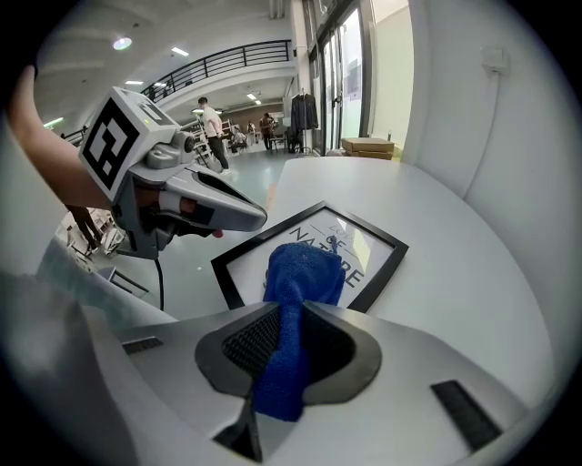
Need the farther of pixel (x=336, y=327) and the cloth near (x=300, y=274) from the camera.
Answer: cloth near (x=300, y=274)
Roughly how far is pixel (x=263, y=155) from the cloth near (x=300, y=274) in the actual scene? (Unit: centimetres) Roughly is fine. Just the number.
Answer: 454
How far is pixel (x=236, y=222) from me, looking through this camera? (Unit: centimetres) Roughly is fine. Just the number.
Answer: 13
